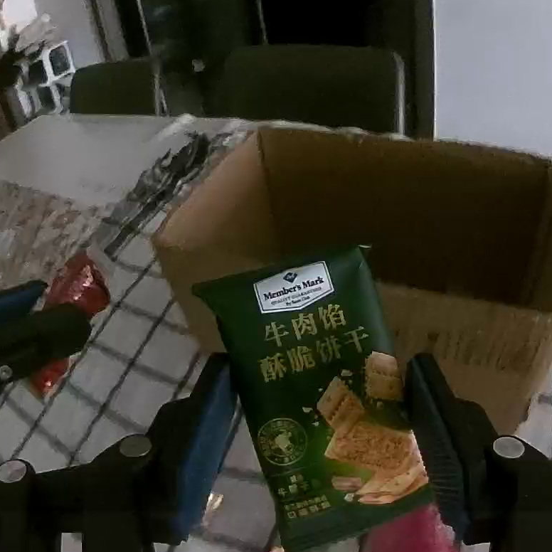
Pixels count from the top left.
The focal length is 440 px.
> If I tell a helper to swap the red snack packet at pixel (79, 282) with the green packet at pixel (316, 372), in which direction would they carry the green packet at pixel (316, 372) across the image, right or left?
left
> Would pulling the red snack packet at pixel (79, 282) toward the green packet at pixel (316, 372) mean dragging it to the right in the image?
yes
